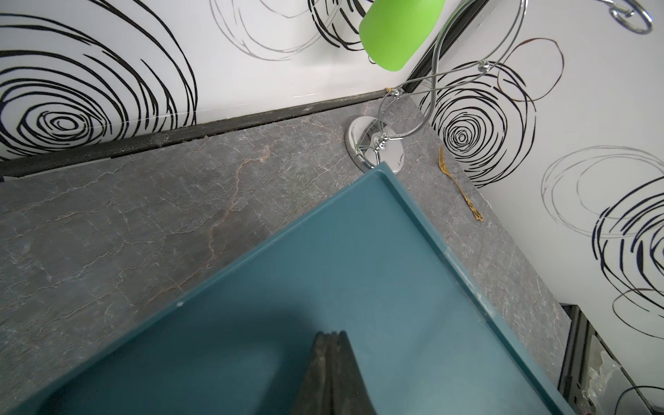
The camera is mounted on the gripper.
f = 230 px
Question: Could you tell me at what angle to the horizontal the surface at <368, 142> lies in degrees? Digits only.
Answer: 8

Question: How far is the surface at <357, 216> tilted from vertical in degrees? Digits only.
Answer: 88

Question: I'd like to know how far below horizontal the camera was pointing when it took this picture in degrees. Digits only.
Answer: 53

